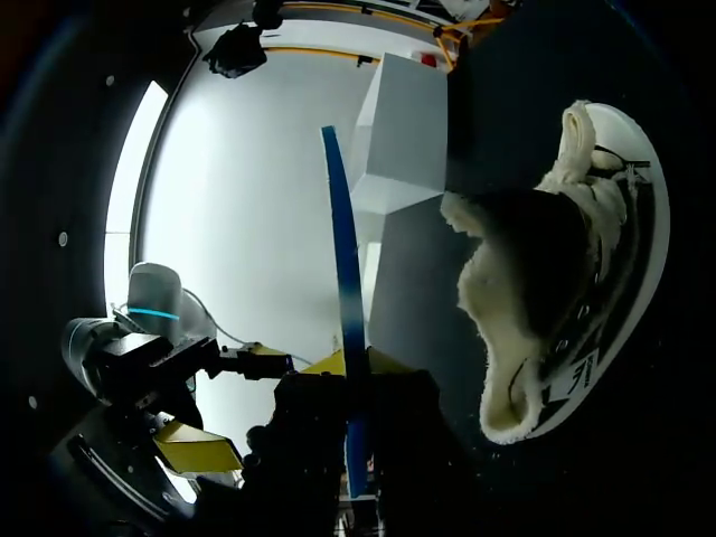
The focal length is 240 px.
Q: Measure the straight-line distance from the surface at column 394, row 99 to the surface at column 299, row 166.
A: Straight-line distance, the surface at column 394, row 99 to the surface at column 299, row 166: 49.1 inches.
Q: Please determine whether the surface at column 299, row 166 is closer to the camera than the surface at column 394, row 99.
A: nope
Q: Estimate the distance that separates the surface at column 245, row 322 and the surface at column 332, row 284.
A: Measured in 3D, the distance from the surface at column 245, row 322 to the surface at column 332, row 284 is 26.9 inches.
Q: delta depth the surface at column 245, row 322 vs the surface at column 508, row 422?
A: The depth of the surface at column 245, row 322 exceeds that of the surface at column 508, row 422 by 53.8 inches.
